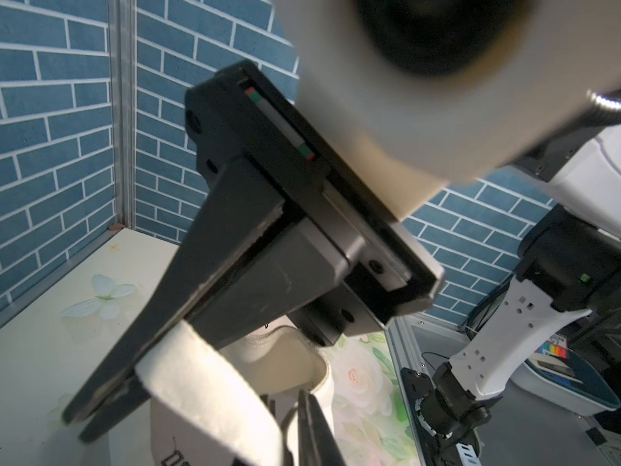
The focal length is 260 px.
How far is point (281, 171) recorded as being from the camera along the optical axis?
7.0 cm

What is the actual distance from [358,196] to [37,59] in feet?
1.74

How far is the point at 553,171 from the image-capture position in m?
0.24

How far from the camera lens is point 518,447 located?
54.4 cm

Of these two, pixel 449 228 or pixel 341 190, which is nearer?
pixel 341 190

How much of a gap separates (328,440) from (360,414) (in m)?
0.49

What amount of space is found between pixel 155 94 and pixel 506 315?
0.74 meters

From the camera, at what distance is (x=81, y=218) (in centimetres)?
50.6

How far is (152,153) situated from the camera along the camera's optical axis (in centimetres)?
59.8

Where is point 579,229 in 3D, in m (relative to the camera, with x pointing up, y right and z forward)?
(0.002, 0.286, 0.310)

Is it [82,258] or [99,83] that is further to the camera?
[82,258]

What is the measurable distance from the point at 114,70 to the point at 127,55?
0.122 feet

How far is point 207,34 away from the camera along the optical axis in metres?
0.50

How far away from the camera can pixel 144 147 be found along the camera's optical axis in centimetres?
59.0

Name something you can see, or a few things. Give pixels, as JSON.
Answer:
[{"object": "strap", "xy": [204, 395]}]

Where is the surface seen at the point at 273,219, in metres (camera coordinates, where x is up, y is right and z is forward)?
(0.003, -0.010, 0.069)

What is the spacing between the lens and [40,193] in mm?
401

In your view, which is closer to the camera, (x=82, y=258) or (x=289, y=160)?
(x=289, y=160)
